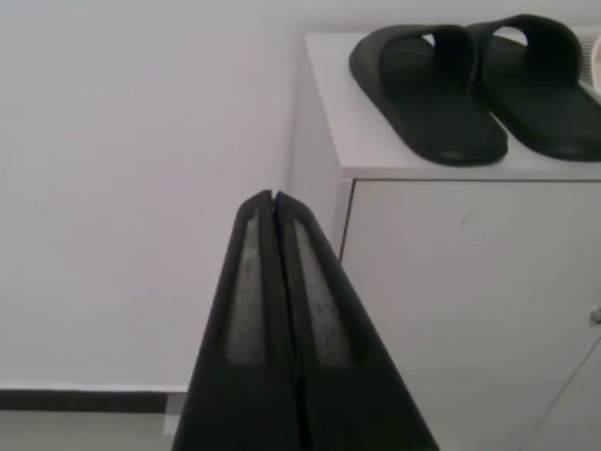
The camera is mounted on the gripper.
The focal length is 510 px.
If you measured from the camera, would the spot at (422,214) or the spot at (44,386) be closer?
spot at (422,214)
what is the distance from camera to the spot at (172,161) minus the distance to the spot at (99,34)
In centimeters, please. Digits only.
9.2
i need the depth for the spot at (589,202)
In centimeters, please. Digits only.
32.9
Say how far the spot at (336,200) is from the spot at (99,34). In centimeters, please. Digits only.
32.0
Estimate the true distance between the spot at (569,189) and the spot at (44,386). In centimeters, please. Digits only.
80.8
